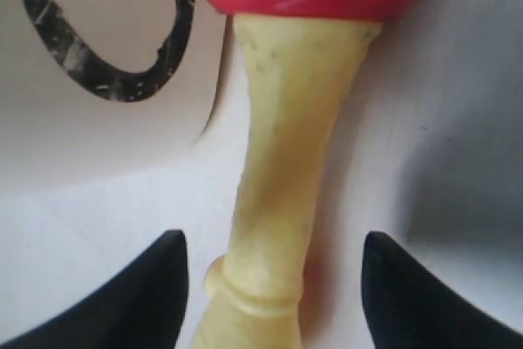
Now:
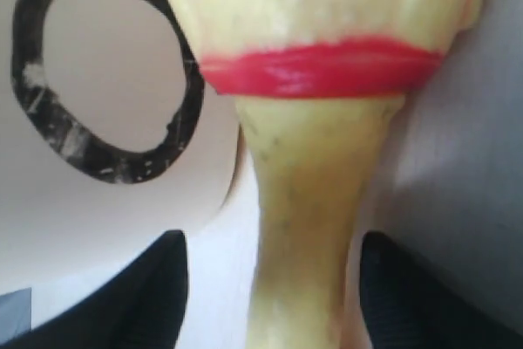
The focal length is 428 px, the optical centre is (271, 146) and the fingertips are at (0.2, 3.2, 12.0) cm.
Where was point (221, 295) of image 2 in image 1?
[199, 216]
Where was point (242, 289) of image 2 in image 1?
[220, 209]
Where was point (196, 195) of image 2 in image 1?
[180, 120]
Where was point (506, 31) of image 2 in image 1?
out of view
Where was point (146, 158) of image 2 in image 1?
[138, 79]
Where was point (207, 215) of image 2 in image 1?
[187, 142]
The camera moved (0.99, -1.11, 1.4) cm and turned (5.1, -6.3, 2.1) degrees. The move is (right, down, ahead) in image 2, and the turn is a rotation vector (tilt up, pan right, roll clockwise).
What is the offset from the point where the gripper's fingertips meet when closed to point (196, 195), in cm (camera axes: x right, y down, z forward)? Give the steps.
Same point in image 1: (180, 120)
Lens distortion: small
With the camera's turn undone = (180, 120) rotated by (-5.1, 6.3, -2.1) degrees = (228, 161)
Shift in y = 161 − 195 = -34 px
Pixels from centre = 161 − 146 = 15 px
Depth = (focal length × move down − pixels from centre × move ahead) / shift = (428 × (-1.11) − 15 × 1.4) / (-34) = (-475.08 − 21) / (-34) = -496.08 / (-34) = 14.6 cm
Right of the camera = (x − centre x) × depth / focal length = (196 − 271) × 14.6 / 428 = -2.6 cm
Down from the camera = (y − centre y) × depth / focal length = (195 − 146) × 14.6 / 428 = 1.7 cm
From the fingertips = (right, down, depth) − fingertips = (-2.6, 1.7, 14.6) − (0.2, 3.2, 12.0) = (-2.8, -1.5, 2.6) cm
Between the fingers? no
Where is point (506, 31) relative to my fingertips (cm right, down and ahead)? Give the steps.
Same point in image 1: out of view, so can't triangulate
Depth ≈ 10.3 cm
Right of the camera = (x − centre x) × depth / focal length = (506 − 271) × 10.3 / 428 = 5.7 cm
Down from the camera = (y − centre y) × depth / focal length = (31 − 146) × 10.3 / 428 = -2.8 cm
From the fingertips = (right, down, depth) − fingertips = (5.7, -2.8, 10.3) − (0.2, 3.2, 12.0) = (5.5, -6.0, -1.7) cm
Between the fingers? no
